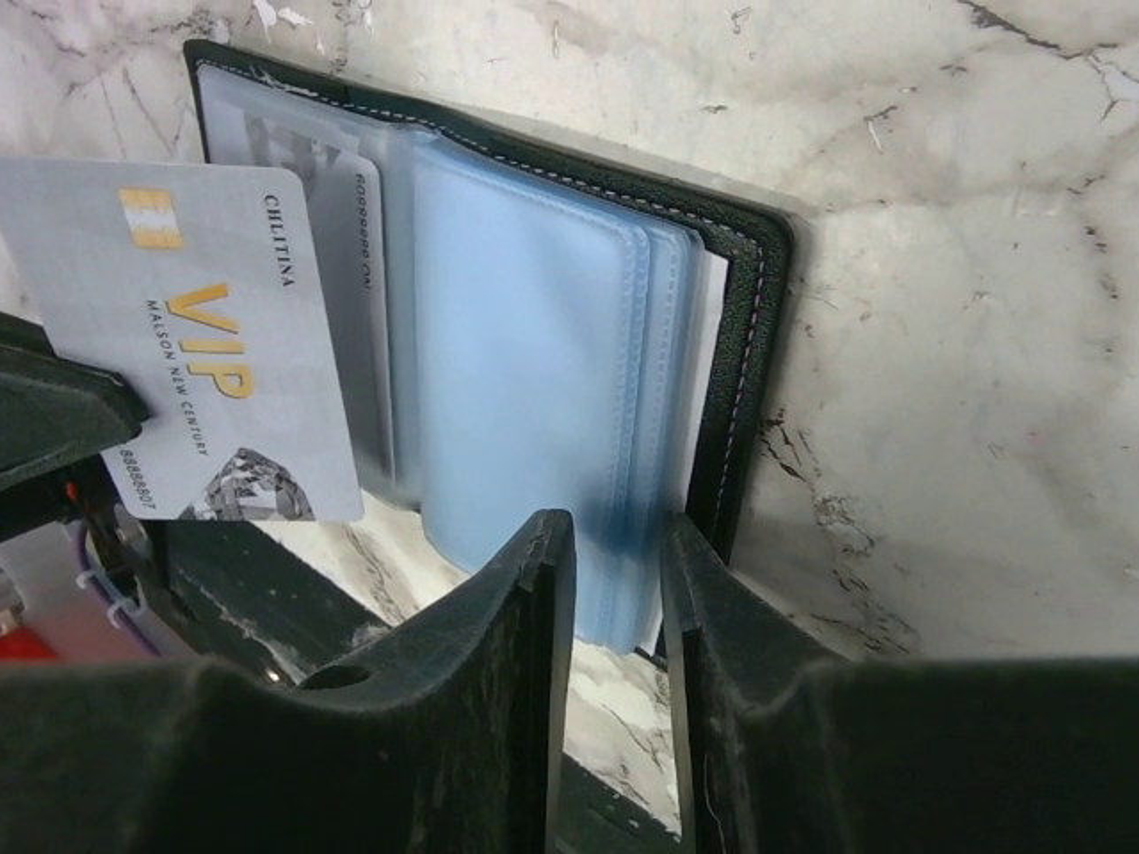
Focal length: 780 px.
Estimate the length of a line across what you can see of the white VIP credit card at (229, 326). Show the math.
Physical size ≈ 5.4 cm
Edges: (68, 357), (325, 309)
Apparent size = √((325 - 68)² + (357 - 309)²) = 261 px
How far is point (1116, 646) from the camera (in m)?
0.112
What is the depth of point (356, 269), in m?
0.165
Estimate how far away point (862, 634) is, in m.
0.138
